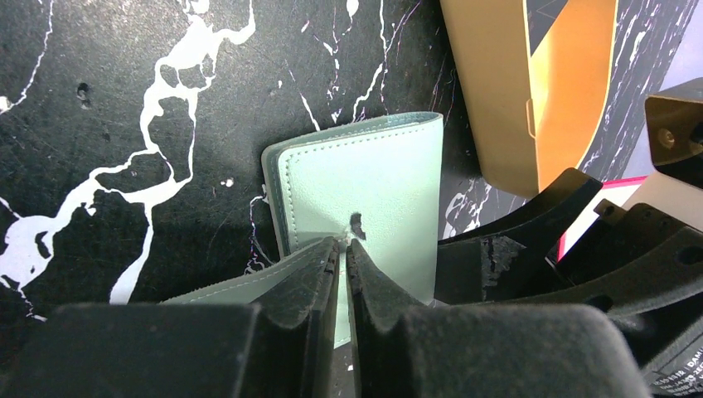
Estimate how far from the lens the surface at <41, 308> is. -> ~10.0 cm
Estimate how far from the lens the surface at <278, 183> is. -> ~13.0 cm
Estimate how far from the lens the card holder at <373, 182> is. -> ~14.6 cm
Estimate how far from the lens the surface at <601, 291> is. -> ~13.1 cm
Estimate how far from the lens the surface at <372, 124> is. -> ~15.2 cm
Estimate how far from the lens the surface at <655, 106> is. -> ~16.4 cm
